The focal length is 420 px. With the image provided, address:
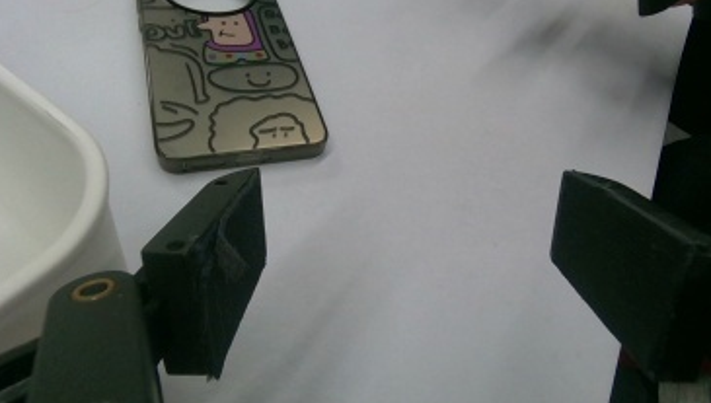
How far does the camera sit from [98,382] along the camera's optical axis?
0.048 m

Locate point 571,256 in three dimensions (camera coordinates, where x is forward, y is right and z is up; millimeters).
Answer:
(97, 50, -13)

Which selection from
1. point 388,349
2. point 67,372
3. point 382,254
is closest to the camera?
point 67,372

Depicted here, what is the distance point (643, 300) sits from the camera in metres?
0.076

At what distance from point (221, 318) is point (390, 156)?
162 mm

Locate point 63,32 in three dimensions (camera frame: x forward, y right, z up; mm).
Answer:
(224, -155, 90)

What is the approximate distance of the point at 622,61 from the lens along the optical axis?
344 millimetres

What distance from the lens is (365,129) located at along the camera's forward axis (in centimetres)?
23.3

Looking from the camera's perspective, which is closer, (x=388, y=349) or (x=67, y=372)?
(x=67, y=372)

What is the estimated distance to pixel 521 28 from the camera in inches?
13.30

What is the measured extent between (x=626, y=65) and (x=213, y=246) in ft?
1.263

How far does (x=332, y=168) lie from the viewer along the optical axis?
0.695 ft

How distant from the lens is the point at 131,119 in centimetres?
20.1

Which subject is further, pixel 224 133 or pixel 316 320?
pixel 224 133

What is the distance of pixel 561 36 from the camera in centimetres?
34.5

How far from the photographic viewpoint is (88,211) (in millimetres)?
75

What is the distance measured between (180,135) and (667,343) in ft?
0.604

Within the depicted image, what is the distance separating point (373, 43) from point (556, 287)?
0.614ft

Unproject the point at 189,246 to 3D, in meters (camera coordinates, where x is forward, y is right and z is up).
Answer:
(0.067, -0.026, -0.007)

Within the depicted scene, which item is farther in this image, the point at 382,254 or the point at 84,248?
the point at 382,254

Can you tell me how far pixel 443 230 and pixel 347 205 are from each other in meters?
0.048

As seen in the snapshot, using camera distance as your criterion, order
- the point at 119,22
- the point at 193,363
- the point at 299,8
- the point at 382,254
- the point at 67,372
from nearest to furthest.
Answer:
the point at 67,372, the point at 193,363, the point at 382,254, the point at 119,22, the point at 299,8
